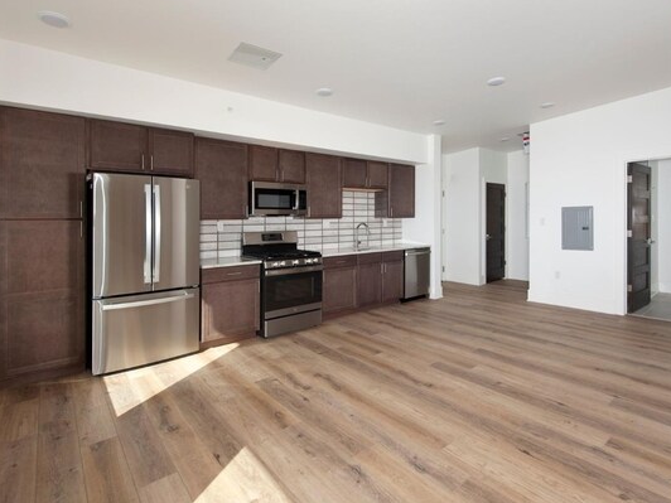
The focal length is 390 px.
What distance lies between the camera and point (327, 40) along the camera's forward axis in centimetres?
309

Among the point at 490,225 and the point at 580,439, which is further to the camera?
the point at 490,225

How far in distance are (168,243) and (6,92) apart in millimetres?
1590

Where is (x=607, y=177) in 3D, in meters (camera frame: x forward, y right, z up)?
(4.94, 3.64, 1.00)

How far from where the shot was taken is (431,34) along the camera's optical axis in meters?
2.96

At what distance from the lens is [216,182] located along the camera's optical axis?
4329 mm

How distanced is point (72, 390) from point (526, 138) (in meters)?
6.60

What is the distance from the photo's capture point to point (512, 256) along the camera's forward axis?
8158mm

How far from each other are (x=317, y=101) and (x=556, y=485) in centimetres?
418

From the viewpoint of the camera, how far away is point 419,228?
21.3 feet

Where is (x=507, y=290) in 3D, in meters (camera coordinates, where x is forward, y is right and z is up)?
(6.86, 3.15, -0.71)

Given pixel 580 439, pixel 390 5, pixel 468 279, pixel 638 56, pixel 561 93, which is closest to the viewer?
pixel 580 439

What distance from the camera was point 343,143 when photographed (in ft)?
17.0

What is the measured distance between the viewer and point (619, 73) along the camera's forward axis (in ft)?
12.3

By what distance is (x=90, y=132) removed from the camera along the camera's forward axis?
138 inches

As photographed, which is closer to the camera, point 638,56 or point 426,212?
point 638,56

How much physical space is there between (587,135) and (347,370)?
180 inches

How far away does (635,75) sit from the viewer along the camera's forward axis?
12.4 ft

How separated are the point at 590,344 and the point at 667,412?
144 centimetres

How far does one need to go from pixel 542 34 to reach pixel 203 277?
12.2 ft

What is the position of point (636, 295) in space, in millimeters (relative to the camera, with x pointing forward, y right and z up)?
(5077, 4152, -607)

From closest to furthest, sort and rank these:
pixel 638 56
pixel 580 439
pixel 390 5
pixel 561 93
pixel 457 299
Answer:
pixel 580 439 → pixel 390 5 → pixel 638 56 → pixel 561 93 → pixel 457 299

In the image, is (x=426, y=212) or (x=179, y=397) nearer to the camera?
(x=179, y=397)
